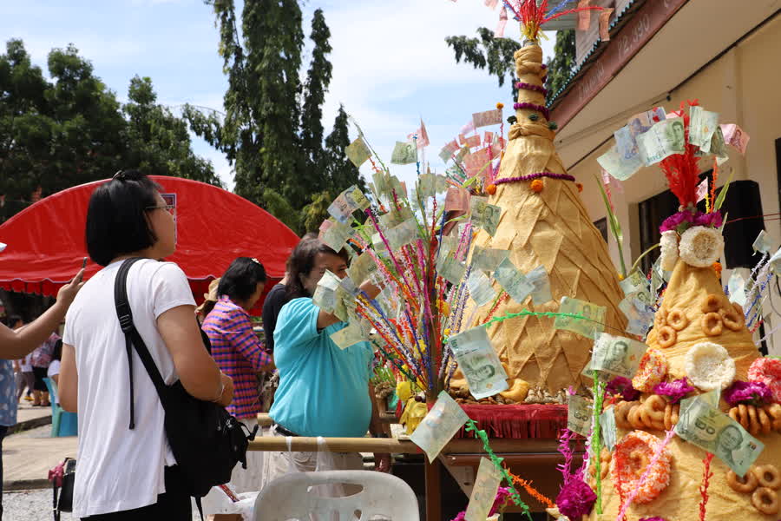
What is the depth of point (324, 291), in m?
2.19
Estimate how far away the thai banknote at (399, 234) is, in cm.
202.7
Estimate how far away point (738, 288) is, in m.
1.79
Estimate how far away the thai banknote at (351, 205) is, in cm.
211.7
